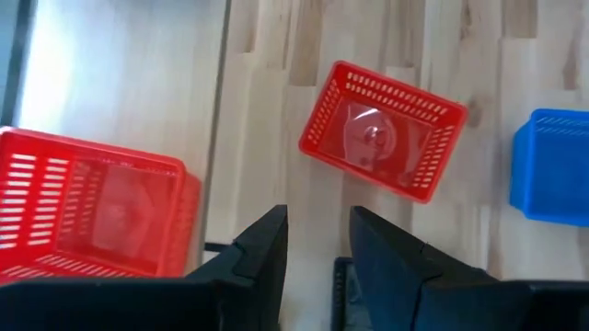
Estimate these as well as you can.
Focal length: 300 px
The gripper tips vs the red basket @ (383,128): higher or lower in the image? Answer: The gripper tips are lower in the image.
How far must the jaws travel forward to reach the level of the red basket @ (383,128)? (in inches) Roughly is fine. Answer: About 11 in along the axis.
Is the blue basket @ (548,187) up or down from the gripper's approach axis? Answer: In the end effector's frame, the vertical direction toward the blue basket @ (548,187) is down.
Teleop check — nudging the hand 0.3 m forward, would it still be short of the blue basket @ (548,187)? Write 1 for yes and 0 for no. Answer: 0
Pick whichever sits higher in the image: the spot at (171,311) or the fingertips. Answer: In the image, the fingertips appear higher than the spot at (171,311).
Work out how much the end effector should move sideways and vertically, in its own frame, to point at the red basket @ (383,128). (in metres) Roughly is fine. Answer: The in-plane displacement from the gripper axis to the red basket @ (383,128) amounts to 0.10 m right and 0.03 m down.
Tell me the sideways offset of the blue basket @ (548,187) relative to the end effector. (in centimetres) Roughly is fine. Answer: My estimate is 29 cm right.
